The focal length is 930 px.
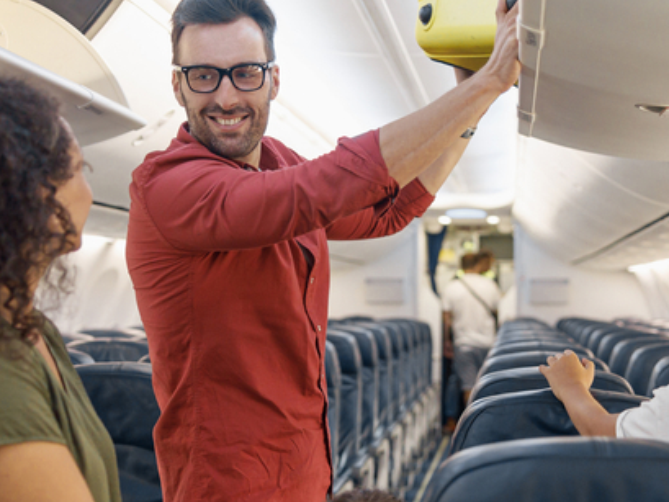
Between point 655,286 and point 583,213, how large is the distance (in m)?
7.94

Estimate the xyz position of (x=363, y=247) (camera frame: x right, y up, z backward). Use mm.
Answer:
(428, 28, -12892)

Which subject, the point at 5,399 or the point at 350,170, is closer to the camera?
the point at 5,399

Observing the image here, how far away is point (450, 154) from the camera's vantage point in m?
2.08

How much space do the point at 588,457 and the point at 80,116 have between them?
400 centimetres

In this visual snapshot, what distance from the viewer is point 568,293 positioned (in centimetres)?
1641

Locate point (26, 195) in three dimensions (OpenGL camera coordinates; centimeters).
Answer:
(-42, 7, -133)

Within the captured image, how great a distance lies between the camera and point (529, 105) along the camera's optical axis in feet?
12.4

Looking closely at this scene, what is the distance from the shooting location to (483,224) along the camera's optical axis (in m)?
19.9

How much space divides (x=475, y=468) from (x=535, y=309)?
613 inches

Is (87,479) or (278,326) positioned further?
(278,326)

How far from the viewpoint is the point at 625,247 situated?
462 inches

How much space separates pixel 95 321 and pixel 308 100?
5637 millimetres

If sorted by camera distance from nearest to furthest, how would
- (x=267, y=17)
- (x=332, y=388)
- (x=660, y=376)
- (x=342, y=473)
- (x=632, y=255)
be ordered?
1. (x=267, y=17)
2. (x=660, y=376)
3. (x=332, y=388)
4. (x=342, y=473)
5. (x=632, y=255)

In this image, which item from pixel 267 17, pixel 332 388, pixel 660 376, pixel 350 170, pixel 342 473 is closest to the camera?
pixel 350 170

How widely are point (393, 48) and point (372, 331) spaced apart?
2462mm

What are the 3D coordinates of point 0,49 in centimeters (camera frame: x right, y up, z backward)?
(-129, 77, -386)

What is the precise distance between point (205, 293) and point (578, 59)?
155 cm

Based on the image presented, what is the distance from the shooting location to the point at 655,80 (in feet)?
10.00

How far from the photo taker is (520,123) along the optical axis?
14.0ft

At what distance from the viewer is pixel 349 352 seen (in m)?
5.91

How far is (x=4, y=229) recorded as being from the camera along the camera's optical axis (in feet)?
4.31

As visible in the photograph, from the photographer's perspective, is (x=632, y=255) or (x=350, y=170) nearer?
(x=350, y=170)
